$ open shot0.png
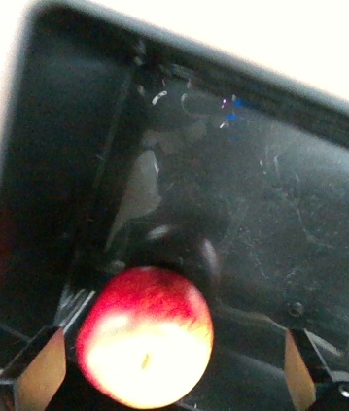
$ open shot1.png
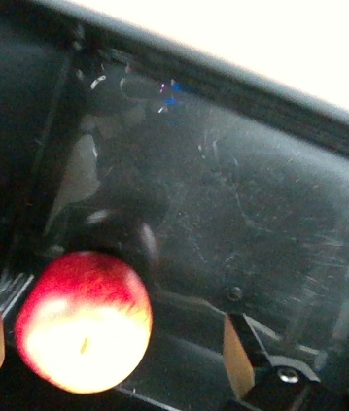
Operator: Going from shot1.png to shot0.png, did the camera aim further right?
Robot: no
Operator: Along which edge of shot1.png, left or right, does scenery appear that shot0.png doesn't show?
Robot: right
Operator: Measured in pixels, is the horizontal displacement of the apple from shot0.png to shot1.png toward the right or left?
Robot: left
